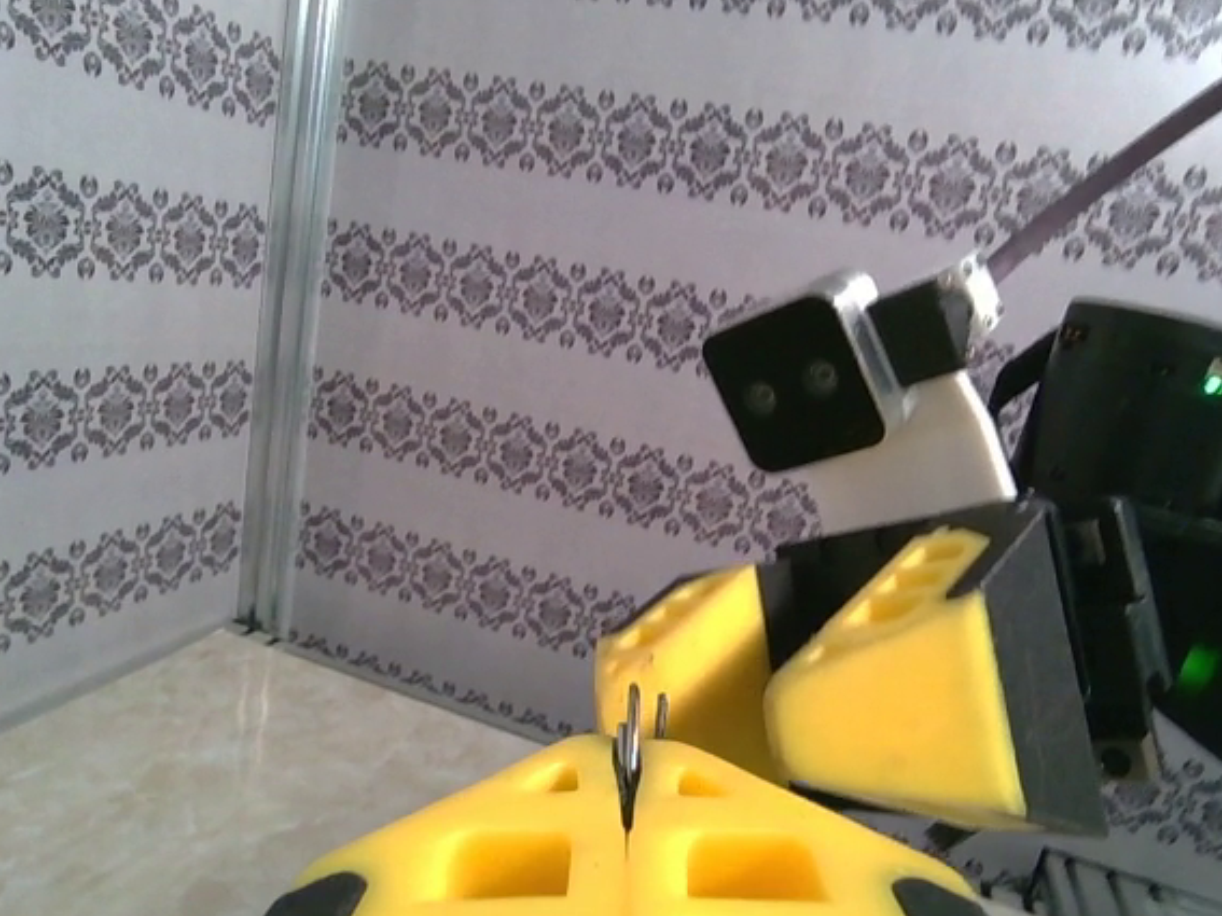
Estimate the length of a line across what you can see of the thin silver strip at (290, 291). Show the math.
Physical size: about 4.4 cm
Endpoints: (265, 290), (317, 294)
Size in the image = sqrt((317 - 265)^2 + (294 - 290)^2) = 52 px
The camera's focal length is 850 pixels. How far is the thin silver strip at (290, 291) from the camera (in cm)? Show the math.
Depth = focal length * physical size / size in the image = 850 * 4.4 / 52 = 71.9 cm
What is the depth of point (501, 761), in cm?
64.2
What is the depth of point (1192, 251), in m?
0.562
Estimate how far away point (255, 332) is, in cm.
76.1
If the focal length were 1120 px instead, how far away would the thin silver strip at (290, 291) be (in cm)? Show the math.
Depth = focal length * physical size / size in the image = 1120 * 4.4 / 52 = 94.8 cm
